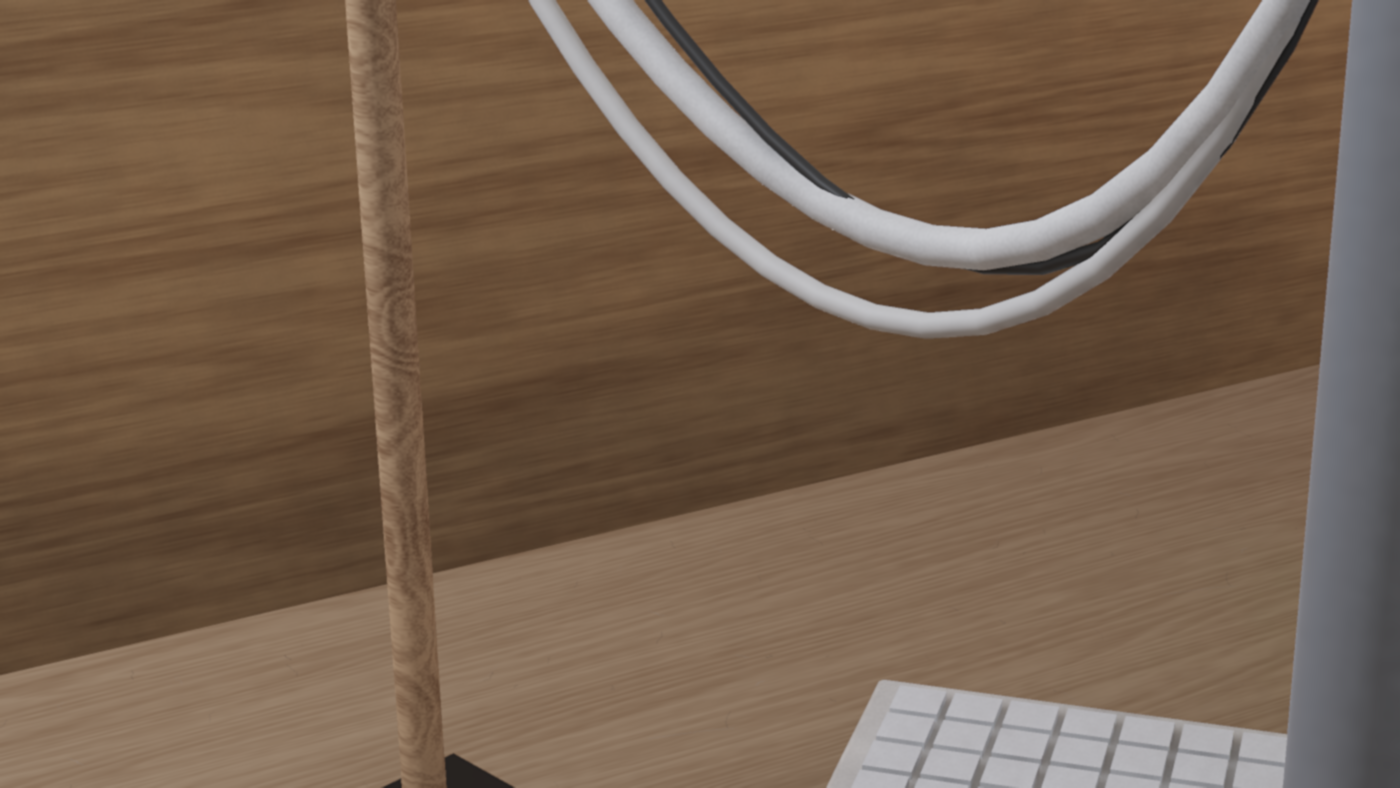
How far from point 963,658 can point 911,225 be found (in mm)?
374

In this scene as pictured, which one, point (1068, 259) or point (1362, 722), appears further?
point (1068, 259)

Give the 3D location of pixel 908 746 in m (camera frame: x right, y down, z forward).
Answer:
(0.067, 0.114, 0.757)

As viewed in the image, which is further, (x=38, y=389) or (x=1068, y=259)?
(x=38, y=389)

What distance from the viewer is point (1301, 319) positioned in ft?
4.093

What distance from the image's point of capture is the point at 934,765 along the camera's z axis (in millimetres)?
746

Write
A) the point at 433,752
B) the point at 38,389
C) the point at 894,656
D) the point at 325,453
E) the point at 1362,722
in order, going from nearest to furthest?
the point at 1362,722
the point at 433,752
the point at 894,656
the point at 38,389
the point at 325,453

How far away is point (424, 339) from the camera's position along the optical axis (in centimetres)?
100.5

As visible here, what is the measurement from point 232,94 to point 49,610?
0.226 metres

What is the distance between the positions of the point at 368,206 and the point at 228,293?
338 mm

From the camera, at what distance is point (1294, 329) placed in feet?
4.093

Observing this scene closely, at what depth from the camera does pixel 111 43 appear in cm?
90.0

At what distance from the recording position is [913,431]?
45.18 inches

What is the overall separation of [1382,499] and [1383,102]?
0.073m

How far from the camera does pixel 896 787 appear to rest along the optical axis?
2.409ft

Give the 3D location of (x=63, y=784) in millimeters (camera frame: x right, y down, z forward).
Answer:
(-210, 129, 776)

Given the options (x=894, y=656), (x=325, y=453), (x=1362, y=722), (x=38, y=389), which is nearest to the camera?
(x=1362, y=722)

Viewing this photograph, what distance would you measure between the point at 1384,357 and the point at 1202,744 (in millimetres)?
366

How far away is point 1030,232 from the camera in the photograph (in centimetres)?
47.5

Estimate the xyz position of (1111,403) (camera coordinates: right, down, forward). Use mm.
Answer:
(211, 5, 1203)

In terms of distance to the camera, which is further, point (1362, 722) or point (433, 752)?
point (433, 752)

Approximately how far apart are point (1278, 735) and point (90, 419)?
0.480m

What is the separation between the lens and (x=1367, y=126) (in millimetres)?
402
